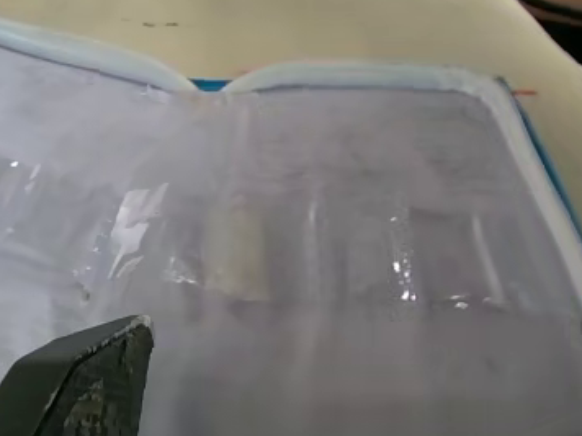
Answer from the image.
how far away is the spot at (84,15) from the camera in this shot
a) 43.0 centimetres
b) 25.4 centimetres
b
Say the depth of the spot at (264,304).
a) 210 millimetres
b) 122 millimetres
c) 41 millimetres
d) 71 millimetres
b
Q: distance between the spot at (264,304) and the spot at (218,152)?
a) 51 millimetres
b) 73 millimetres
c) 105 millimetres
a
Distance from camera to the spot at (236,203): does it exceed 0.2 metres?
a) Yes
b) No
b
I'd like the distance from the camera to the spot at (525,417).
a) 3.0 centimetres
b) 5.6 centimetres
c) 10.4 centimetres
c
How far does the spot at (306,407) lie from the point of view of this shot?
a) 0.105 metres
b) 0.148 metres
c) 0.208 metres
a
